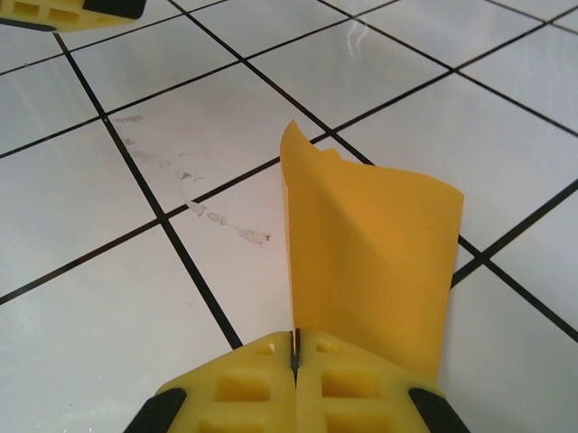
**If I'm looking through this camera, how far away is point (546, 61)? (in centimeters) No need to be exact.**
Maybe 23 cm.

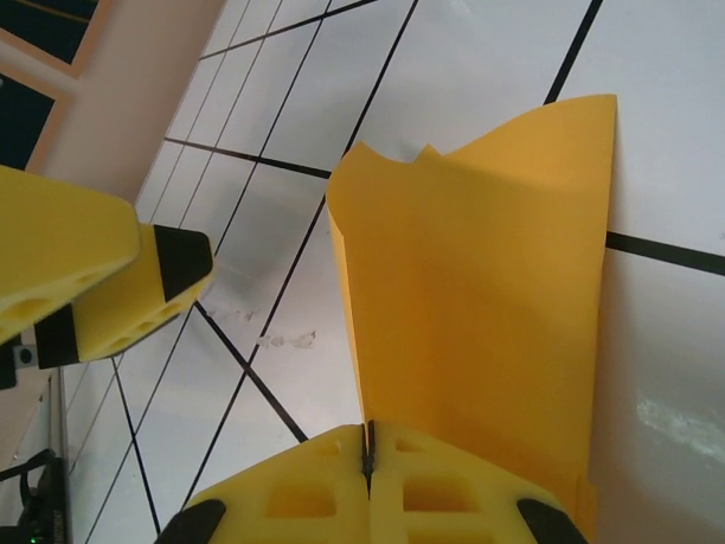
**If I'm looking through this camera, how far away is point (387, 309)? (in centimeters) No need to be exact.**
Maybe 13 cm.

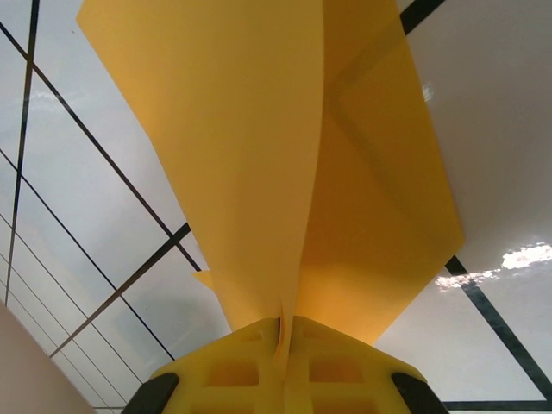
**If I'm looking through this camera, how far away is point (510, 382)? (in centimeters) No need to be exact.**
Maybe 9 cm.

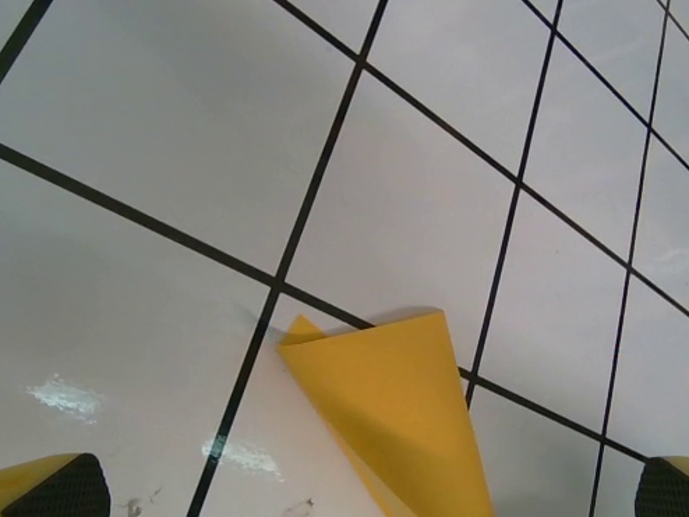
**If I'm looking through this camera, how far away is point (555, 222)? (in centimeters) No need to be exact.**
Maybe 28 cm.

